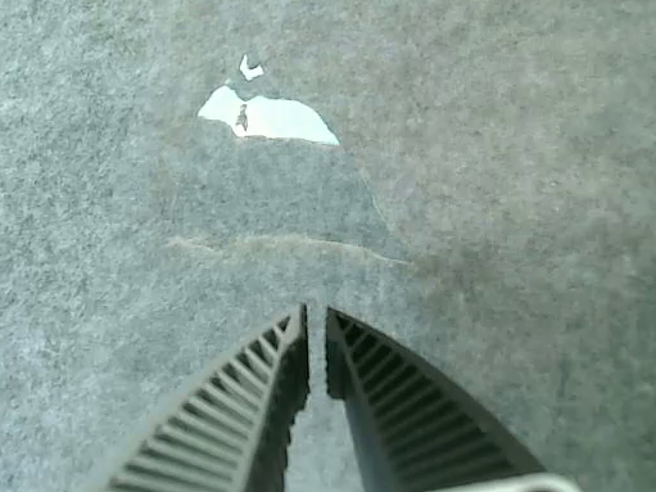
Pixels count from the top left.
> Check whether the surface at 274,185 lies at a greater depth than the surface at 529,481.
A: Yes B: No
A
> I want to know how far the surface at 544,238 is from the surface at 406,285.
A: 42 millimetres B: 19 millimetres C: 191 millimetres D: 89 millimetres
A
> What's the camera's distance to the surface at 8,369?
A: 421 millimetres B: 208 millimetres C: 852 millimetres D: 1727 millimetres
B
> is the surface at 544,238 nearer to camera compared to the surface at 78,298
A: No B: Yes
B
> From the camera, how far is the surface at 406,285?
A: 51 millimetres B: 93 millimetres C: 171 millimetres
C
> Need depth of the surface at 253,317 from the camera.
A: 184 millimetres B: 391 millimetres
A
